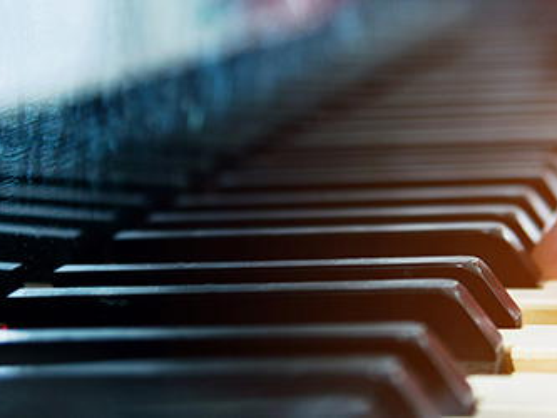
I'd like the real length of the black piano key @ (x=271, y=310), please. Reply in plain English.
Answer: The longest measurement of the black piano key @ (x=271, y=310) is around 0.089 meters.
Tell me the distance between the camera and the black piano key @ (x=271, y=310). Reply in plain English.
Answer: From the viewpoint of this photo, the black piano key @ (x=271, y=310) is 0.225 meters away.
